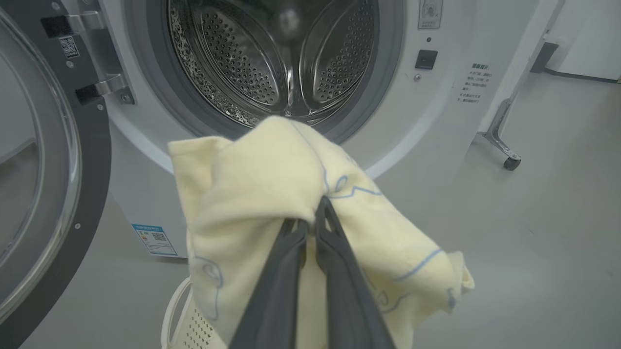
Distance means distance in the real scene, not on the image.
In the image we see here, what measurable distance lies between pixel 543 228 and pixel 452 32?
2.543 feet

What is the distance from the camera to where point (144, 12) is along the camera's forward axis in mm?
256

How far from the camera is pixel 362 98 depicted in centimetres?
31.2

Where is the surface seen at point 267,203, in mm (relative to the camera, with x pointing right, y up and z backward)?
(-18, -12, -98)

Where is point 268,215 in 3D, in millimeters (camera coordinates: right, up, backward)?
(-17, -16, -96)

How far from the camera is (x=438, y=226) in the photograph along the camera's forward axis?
2.276 ft

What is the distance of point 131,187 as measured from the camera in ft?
1.333

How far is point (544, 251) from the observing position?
0.640 metres

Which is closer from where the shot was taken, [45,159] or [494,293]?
[45,159]

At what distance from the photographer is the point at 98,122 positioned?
0.281 metres

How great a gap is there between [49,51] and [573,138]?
6.415 feet

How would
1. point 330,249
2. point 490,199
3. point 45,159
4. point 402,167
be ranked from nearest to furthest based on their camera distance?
point 330,249 < point 45,159 < point 402,167 < point 490,199

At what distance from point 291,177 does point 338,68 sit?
28.2 cm

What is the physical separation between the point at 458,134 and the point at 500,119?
0.930 m

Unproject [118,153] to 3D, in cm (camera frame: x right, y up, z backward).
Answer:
(-29.5, 3.3, -36.1)

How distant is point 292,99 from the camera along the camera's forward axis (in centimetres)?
38.9

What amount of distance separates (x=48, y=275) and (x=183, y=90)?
0.878 feet

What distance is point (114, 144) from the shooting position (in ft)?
1.151

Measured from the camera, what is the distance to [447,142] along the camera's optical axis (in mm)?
331

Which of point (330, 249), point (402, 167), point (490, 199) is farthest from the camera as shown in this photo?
point (490, 199)

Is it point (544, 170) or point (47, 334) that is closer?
point (47, 334)

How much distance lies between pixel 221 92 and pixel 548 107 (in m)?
2.206

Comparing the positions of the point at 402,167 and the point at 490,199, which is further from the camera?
the point at 490,199
